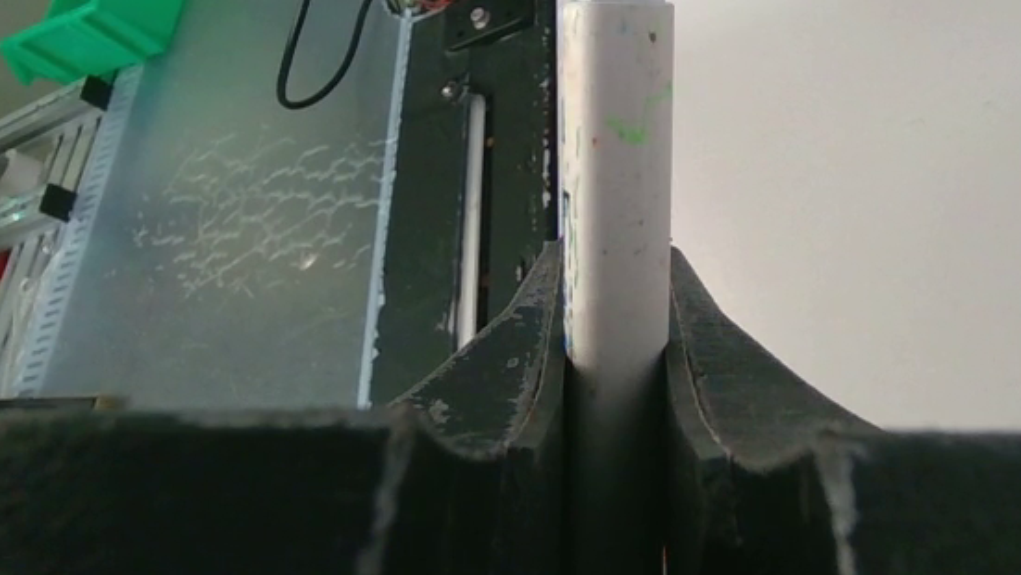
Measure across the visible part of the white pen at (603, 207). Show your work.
Real size ≈ 1.2 cm
Opposite edges: (562, 207), (669, 207)
Apparent size = 669 - 562 = 107 px
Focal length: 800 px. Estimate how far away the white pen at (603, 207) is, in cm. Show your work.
Depth = focal length · real size / apparent size = 800 · 1.2 / 107 = 9.0 cm
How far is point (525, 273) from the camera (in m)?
0.446
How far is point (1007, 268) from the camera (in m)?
0.330
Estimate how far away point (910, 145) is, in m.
0.375
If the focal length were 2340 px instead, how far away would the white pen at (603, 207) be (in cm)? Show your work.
Depth = focal length · real size / apparent size = 2340 · 1.2 / 107 = 26.2 cm
